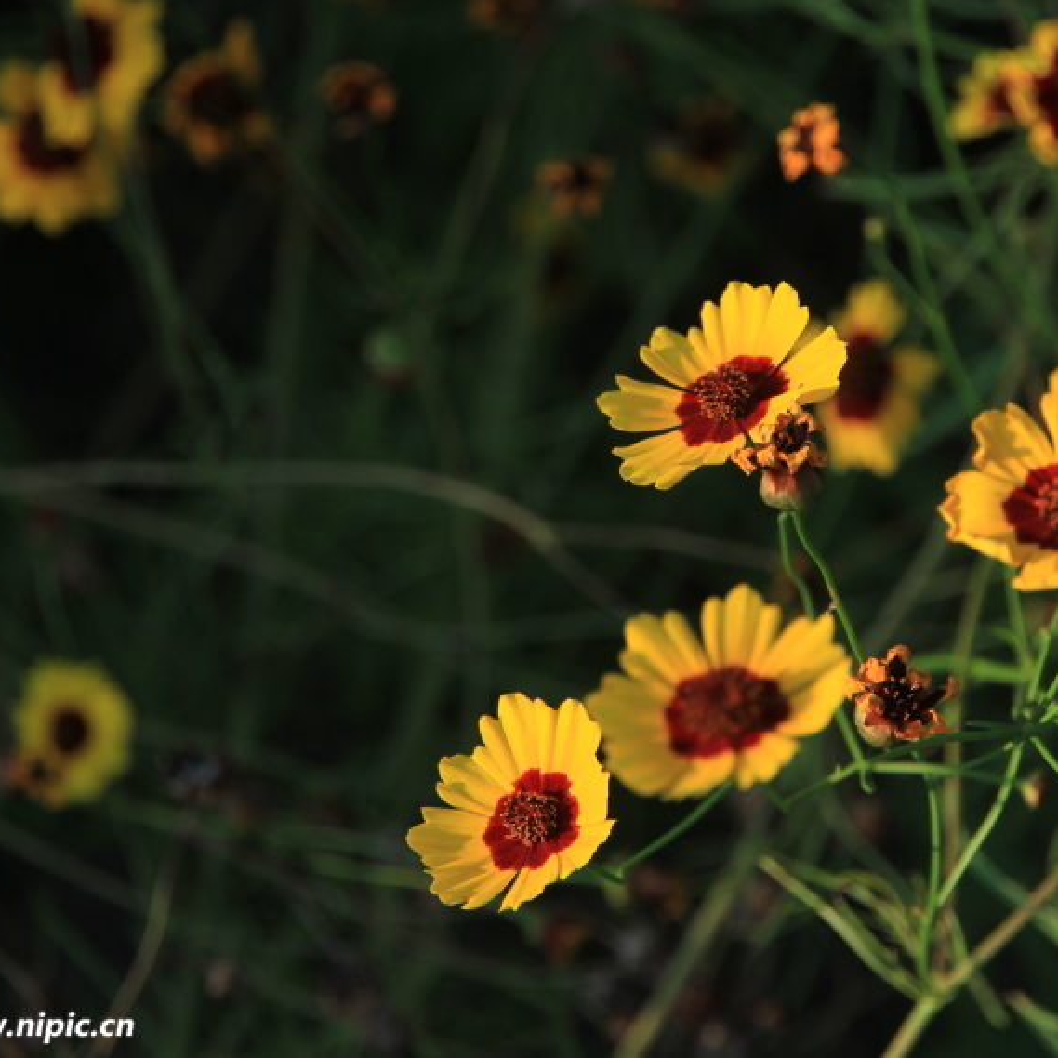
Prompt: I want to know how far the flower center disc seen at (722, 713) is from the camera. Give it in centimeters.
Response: 24.7 centimeters

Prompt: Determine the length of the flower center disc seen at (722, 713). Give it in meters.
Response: 0.014 meters

